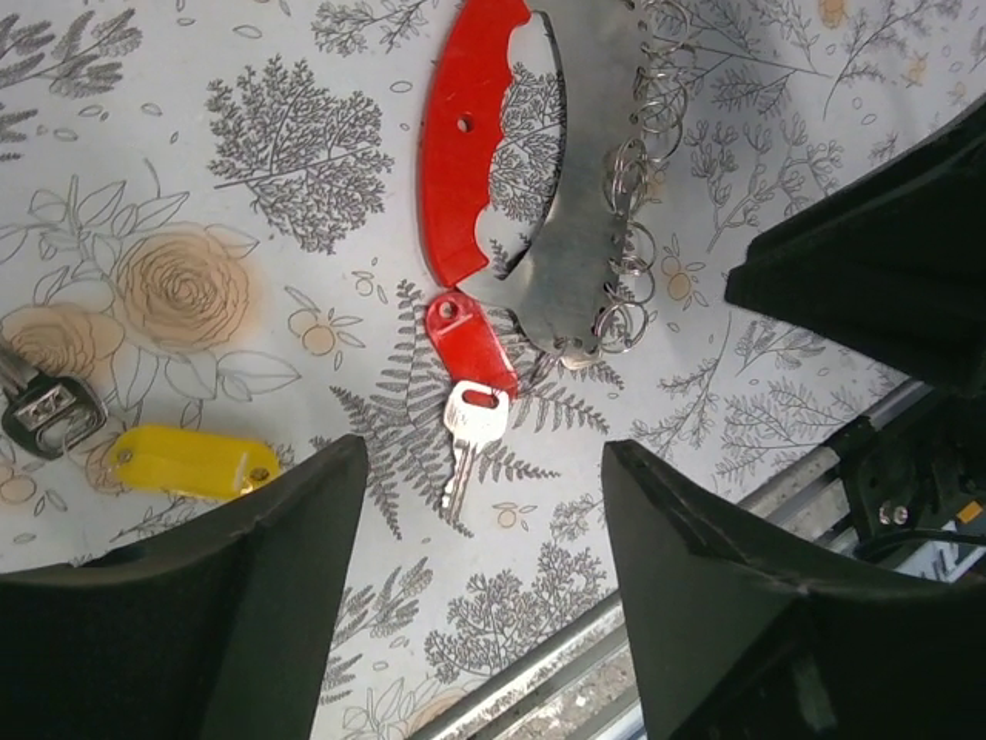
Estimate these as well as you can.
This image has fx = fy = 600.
I need to move sideways to line up with the yellow key near x=190, y=463, and the move is 9 centimeters to the left.
The red curved handle near x=464, y=134 lies ahead of the gripper tips, along the gripper axis, by 13 centimeters.
The bare silver key near x=478, y=424 lies ahead of the gripper tips, along the gripper axis, by 5 centimeters.
The gripper's remaining advance to be level with the yellow key near x=190, y=463 is 2 centimeters.
From the end effector fingertips to the red grip near x=464, y=338 it is 8 centimeters.
